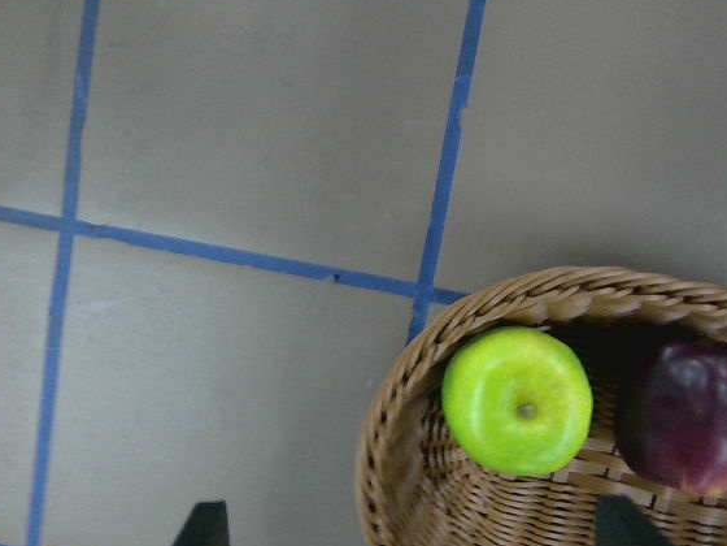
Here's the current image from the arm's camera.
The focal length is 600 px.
1. With respect to the gripper, is the red apple at (x=691, y=415) located on the left or on the right? Answer in a sentence.
For the red apple at (x=691, y=415), it's right.
2. In gripper-forward terms, how far away is the red apple at (x=691, y=415) from the tips? Tell me briefly.
6 inches or so.
